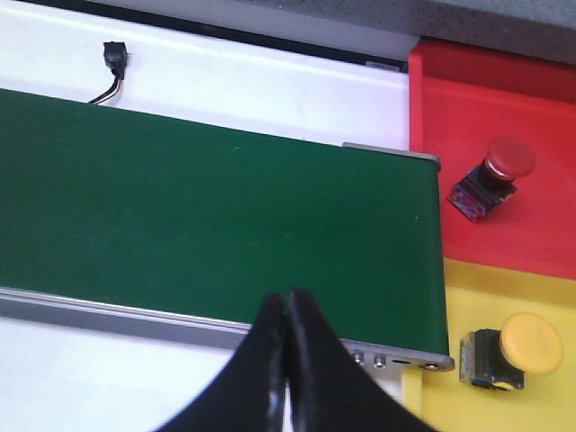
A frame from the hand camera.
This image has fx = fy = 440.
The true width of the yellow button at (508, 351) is 3.8cm.
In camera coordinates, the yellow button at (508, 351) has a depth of 27.4cm.
